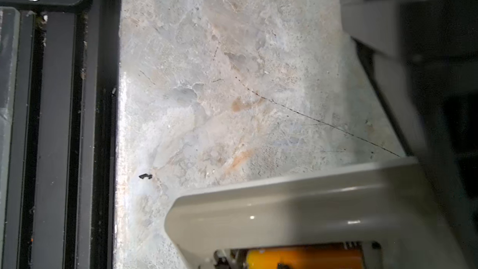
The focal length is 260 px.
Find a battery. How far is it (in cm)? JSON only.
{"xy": [331, 260], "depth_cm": 8.5}
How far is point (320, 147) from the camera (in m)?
0.228
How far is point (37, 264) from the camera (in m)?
0.184
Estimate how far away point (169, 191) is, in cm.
20.4
